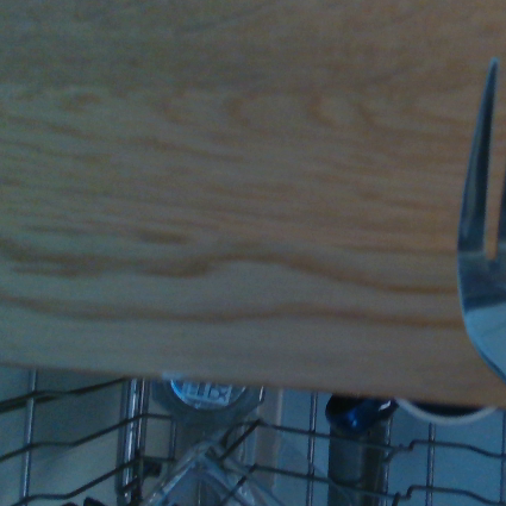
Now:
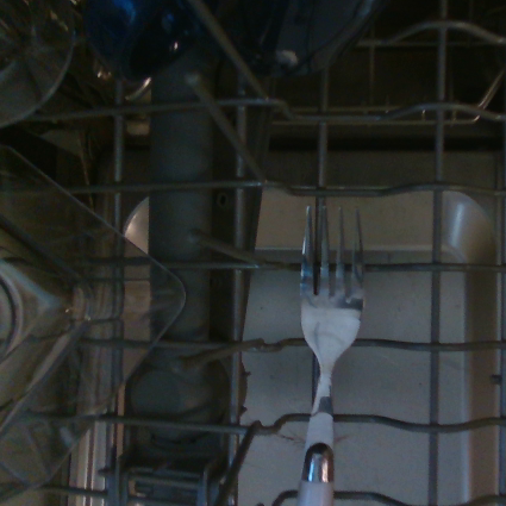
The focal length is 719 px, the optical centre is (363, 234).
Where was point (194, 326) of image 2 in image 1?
out of view
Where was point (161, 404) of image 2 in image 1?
out of view
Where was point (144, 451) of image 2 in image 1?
out of view
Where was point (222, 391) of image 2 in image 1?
out of view
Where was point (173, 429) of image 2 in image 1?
out of view
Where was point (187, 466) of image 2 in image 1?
out of view
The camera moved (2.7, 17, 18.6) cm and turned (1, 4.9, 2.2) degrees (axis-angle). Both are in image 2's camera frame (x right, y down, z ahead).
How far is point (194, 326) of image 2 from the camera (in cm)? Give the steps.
Same point in image 1: out of view, so can't triangulate
Depth by eye ≈ 30.0 cm
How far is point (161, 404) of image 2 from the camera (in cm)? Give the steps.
Same point in image 1: out of view, so can't triangulate
Depth by eye ≈ 29.8 cm
